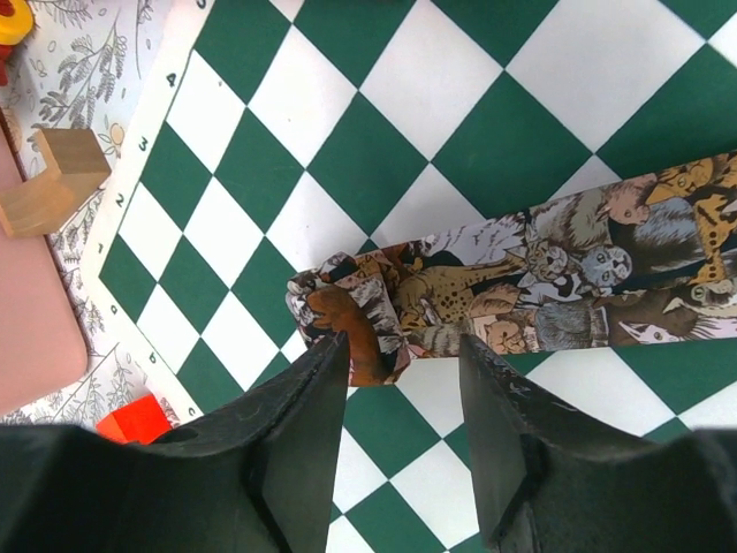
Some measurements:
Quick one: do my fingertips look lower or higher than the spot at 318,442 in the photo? higher
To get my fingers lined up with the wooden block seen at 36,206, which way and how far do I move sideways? left by 20.2 cm
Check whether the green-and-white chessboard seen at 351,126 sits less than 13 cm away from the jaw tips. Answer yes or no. yes
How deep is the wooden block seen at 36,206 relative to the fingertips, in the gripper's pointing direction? 12.3 cm
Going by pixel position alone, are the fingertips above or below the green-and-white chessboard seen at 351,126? below
